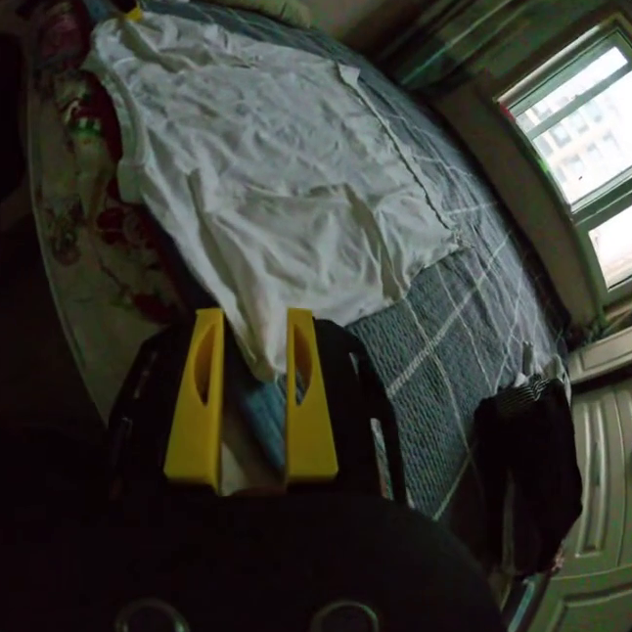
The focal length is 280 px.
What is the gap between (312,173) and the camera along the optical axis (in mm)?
336

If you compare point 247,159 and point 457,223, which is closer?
point 247,159

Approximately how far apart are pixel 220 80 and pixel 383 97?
2.838 ft

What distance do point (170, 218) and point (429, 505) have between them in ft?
1.386

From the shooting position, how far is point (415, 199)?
53.6cm

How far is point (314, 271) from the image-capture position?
0.276m

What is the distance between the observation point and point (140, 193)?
0.180 meters

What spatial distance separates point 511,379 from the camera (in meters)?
0.605

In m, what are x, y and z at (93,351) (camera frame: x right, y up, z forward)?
(-0.152, -0.025, 0.149)

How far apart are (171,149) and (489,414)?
22.76 inches

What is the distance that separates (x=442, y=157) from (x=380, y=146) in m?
0.666

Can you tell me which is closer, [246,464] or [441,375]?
[246,464]

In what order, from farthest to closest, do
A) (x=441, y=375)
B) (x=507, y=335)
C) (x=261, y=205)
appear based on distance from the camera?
1. (x=507, y=335)
2. (x=441, y=375)
3. (x=261, y=205)

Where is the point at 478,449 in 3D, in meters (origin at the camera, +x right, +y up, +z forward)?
(0.286, -0.221, 0.404)

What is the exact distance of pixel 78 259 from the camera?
6.20 inches

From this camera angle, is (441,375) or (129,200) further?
(441,375)

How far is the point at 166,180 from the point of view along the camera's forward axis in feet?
0.643

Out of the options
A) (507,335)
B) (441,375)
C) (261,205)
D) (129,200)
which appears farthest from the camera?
(507,335)

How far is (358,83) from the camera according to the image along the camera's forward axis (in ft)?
2.512

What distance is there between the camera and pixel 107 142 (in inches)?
7.02

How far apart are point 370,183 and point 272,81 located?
0.263 meters

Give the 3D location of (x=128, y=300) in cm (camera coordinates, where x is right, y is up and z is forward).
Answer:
(-13.5, 1.2, 17.0)

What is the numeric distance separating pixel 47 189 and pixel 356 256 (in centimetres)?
33.7
